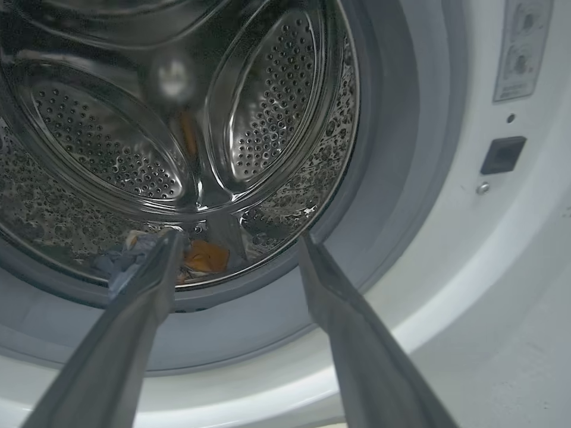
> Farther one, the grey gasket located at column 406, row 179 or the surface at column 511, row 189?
The surface at column 511, row 189.
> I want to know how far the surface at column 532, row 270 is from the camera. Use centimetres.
Roughly 20.7 centimetres.
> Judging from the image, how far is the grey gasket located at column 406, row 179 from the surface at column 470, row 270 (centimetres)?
Roughly 10.5 centimetres.
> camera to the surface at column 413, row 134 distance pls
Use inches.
Roughly 5.4 inches.
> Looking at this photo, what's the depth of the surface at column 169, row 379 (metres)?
Roughly 0.244 metres.
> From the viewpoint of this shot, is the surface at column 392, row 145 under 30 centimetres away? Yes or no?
Yes.
